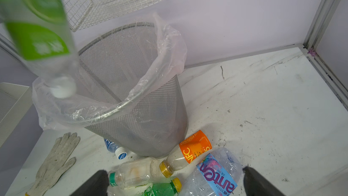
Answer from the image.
1. Fingertips to the bin near (140, 112), what's the distance?
1) 25.2 cm
2) 38.6 cm
3) 16.4 cm
3)
2. Fingertips to the orange-label bottle near (194, 147), what's the distance?
1) 18.9 cm
2) 28.8 cm
2)
3. Fingertips to the blue-label bottle near (216, 180), what's the distance?
1) 41.9 cm
2) 27.3 cm
3) 64.2 cm
2)
